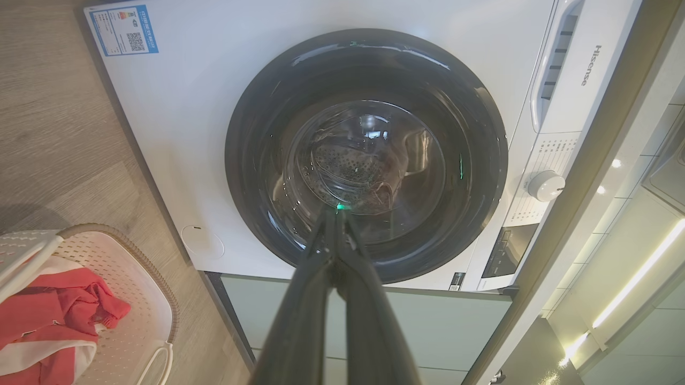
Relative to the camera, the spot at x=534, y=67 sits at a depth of 0.35 metres.
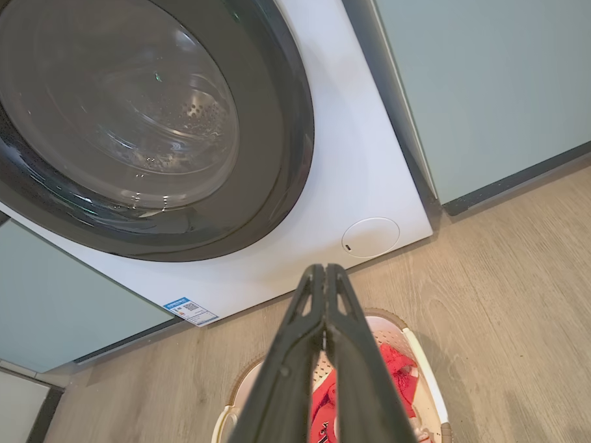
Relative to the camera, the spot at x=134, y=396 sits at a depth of 0.84 metres.
